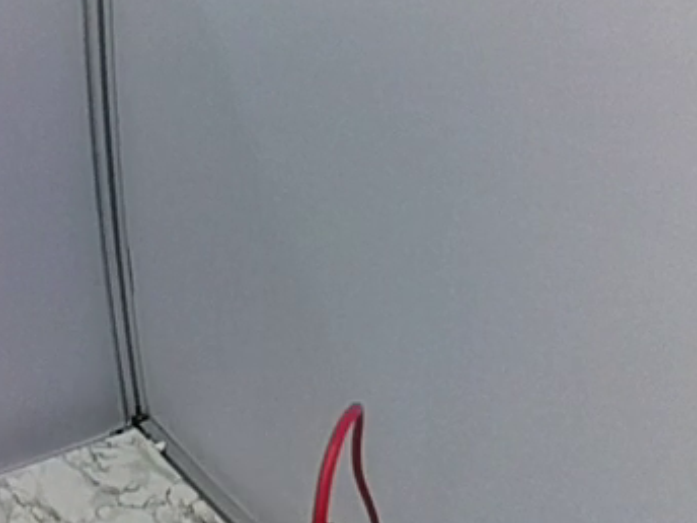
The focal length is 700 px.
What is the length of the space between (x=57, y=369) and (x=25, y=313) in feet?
0.342

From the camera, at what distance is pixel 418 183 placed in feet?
1.559

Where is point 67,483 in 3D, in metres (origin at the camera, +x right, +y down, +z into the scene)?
(-0.366, 0.299, 0.847)

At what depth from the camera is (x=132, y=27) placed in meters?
0.763

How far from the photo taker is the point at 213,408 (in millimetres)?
810

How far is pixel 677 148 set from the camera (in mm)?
328

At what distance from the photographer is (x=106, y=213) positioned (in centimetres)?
90.4

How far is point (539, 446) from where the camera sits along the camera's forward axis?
1.449 ft

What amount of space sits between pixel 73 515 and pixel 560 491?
620 mm

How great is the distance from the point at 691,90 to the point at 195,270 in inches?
22.62

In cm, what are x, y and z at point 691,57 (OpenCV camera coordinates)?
(17.2, -9.7, 30.9)

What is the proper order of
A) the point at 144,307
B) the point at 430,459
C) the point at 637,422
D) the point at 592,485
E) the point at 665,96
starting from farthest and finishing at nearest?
the point at 144,307
the point at 430,459
the point at 592,485
the point at 637,422
the point at 665,96

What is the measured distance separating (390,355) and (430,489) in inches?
4.49

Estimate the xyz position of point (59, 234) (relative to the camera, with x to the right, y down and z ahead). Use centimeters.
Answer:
(-38.5, -3.3, 88.0)

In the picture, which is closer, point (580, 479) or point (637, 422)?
point (637, 422)

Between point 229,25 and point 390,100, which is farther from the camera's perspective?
point 229,25

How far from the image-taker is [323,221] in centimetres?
56.5

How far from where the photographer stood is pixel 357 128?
51.0 cm

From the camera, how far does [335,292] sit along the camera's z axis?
0.575 meters

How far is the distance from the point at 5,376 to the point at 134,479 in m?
0.230

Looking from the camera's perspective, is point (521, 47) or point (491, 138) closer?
point (521, 47)

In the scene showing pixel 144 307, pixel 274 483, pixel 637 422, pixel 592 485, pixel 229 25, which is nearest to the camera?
pixel 637 422

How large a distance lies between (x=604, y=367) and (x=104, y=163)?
2.316ft
